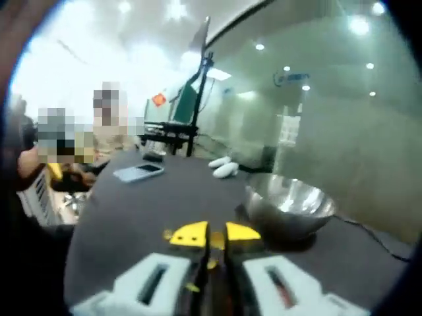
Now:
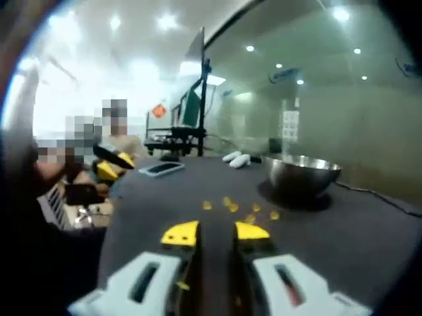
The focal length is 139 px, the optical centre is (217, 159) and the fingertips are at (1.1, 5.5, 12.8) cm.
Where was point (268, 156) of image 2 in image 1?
[250, 180]
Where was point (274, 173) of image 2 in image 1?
[252, 209]
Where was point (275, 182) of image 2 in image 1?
[252, 218]
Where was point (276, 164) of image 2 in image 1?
[255, 200]
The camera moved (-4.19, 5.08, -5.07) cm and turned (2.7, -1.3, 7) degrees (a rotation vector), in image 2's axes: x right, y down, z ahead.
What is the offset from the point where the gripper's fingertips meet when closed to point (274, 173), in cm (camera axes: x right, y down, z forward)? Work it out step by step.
Match in image 1: (252, 209)
Lens distortion: small
Without the rotation = (252, 209) rotated by (-2.7, 1.3, -7) degrees = (262, 212)
Disparity in y = 212 − 173 = 39 px
Pixels from centre = 212 − 159 = 53 px
Depth = (focal length × move down − pixels from centre × move ahead) ÷ disparity = (139 × 5.08 − 53 × (-5.07)) ÷ 39 = (706.12 − (-268.71)) ÷ 39 = 974.83 ÷ 39 = 25.0 cm
Right of the camera ≈ 11.0 cm
Down from the camera ≈ 2.7 cm
Offset = (right, down, depth) − fingertips = (11.0, 2.7, 25.0) − (1.1, 5.5, 12.8) = (9.9, -2.8, 12.2) cm
Would the fingertips close on that exact spot? no
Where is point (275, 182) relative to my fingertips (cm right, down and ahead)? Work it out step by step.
Match in image 1: (252, 218)
Lens distortion: small
Without the rotation = (252, 218) rotated by (-2.7, 1.3, -7) degrees = (264, 221)
Disparity in y = 221 − 182 = 39 px
Pixels from centre = 221 − 159 = 62 px
Depth = (focal length × move down − pixels from centre × move ahead) ÷ disparity = (139 × 5.08 − 62 × (-5.07)) ÷ 39 = (706.12 − (-314.34)) ÷ 39 = 1020.46 ÷ 39 = 26.2 cm
Right of the camera ≈ 11.8 cm
Down from the camera ≈ 4.5 cm
Offset = (right, down, depth) − fingertips = (11.8, 4.5, 26.2) − (1.1, 5.5, 12.8) = (10.7, -1.0, 13.4) cm
Would the fingertips close on that exact spot? no
